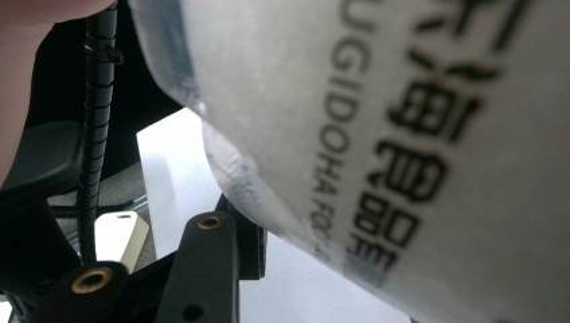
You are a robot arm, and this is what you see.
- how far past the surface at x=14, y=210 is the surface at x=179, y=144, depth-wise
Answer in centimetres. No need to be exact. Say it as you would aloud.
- Fourteen centimetres
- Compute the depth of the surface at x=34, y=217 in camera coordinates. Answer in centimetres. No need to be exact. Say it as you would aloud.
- Twenty-two centimetres
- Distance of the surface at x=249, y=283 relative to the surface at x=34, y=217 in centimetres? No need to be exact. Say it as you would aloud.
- Seventeen centimetres
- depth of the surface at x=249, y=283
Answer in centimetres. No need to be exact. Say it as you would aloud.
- Twenty-one centimetres
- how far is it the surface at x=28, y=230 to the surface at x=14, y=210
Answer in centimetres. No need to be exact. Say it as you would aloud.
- Three centimetres
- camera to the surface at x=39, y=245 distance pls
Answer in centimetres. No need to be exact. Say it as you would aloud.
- Twenty-three centimetres
